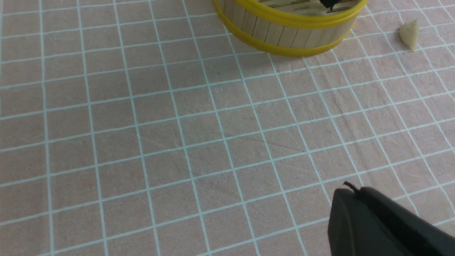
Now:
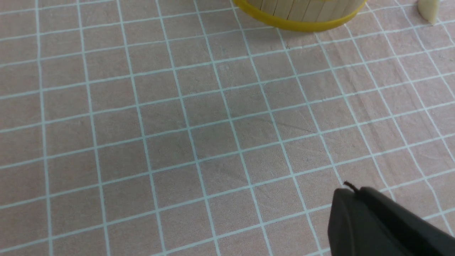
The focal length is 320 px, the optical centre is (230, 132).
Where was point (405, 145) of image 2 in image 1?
[388, 163]
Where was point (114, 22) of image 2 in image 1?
[115, 46]
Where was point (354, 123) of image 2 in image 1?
[341, 143]
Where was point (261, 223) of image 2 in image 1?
[253, 238]
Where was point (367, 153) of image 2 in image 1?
[353, 171]
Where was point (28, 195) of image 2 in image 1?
[31, 211]
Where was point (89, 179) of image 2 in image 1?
[89, 196]
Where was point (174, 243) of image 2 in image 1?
out of view
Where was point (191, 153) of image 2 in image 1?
[186, 171]
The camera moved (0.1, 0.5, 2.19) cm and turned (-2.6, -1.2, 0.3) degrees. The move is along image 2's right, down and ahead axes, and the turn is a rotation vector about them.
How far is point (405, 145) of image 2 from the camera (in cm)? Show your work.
In image 1: (388, 163)
Lens distortion: small
Without the rotation = (388, 163) rotated by (2.6, 1.2, -0.3) degrees = (396, 148)
Shift in x = 396 - 405 = -9 px, too small to triangulate
Depth by eye: about 38.1 cm
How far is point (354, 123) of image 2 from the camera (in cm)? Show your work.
In image 1: (341, 143)
Lens distortion: small
Without the rotation = (341, 143) rotated by (2.6, 1.2, -0.3) degrees = (349, 128)
Shift in x = 349 - 354 = -5 px, too small to triangulate
Depth by eye: about 38.3 cm
